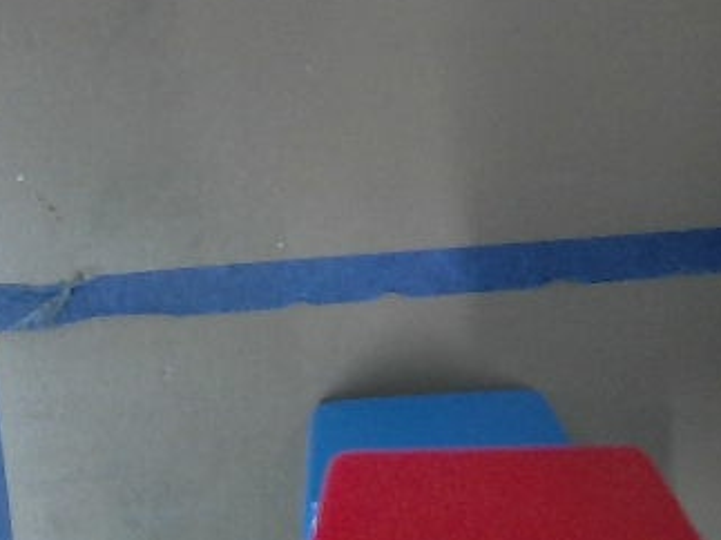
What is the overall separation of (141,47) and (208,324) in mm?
57

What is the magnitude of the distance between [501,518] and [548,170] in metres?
0.09

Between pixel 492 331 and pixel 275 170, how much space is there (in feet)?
0.18

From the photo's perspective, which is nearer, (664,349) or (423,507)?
(423,507)

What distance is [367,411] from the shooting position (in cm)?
21.2

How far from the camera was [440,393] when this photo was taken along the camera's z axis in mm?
220

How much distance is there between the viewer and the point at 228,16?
0.20 meters

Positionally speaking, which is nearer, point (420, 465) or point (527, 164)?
point (420, 465)

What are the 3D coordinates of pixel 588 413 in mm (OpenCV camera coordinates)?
(49, 31, 221)

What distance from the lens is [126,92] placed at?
0.20 m

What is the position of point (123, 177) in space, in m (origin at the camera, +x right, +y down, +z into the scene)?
(-0.047, -0.019, 0.209)

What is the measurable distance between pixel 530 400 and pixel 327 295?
4.7 cm

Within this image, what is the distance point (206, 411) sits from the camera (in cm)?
22.0

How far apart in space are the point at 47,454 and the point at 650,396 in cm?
12.7

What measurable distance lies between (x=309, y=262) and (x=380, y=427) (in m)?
0.04

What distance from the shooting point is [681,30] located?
0.670 feet

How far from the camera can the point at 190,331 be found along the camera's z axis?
0.709ft

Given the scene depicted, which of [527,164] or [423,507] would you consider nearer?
[423,507]

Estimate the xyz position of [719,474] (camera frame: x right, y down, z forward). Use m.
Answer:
(0.079, 0.045, 0.225)

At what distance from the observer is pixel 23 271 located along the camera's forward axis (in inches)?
8.38

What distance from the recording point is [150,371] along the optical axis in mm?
218
